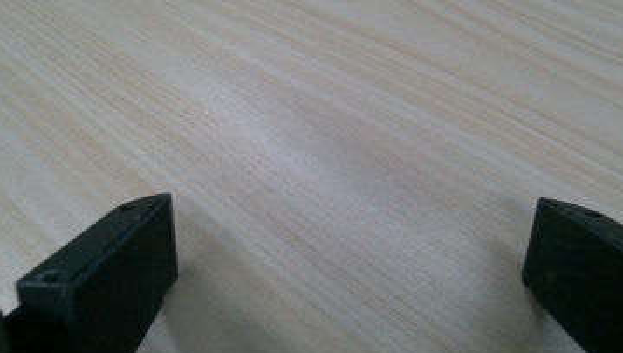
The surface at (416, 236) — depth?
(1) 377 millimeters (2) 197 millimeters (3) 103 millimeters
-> 3
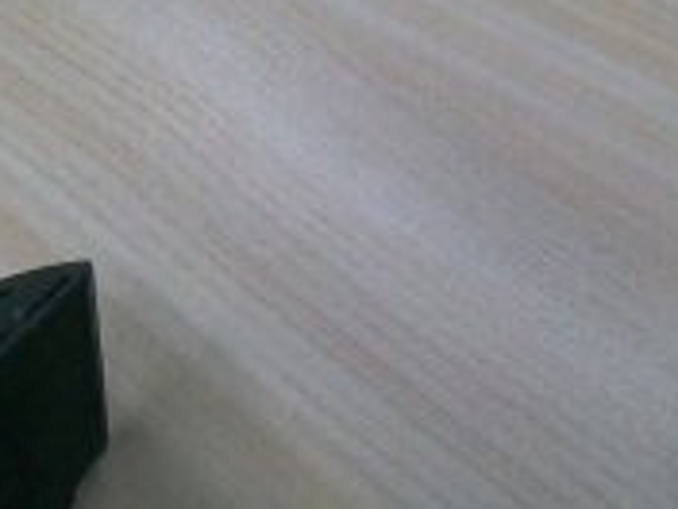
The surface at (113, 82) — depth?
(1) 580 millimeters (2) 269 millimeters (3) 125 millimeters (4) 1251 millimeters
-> 3
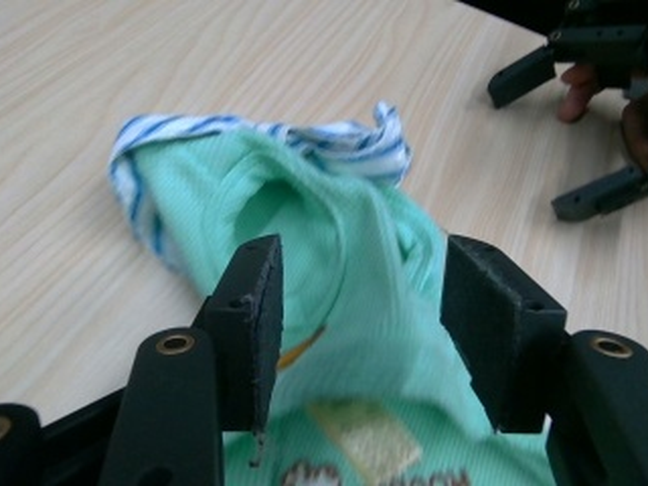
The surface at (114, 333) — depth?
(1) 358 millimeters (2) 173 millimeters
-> 2
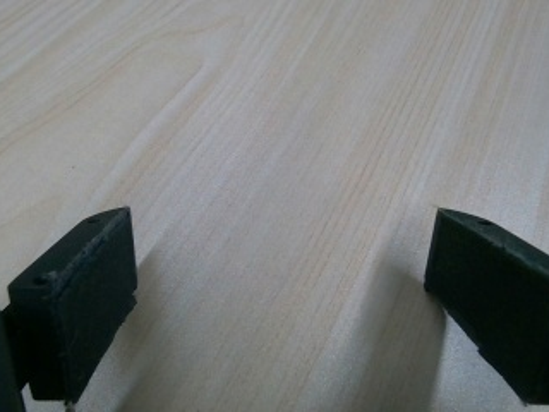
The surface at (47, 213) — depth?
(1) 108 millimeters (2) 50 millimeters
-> 1
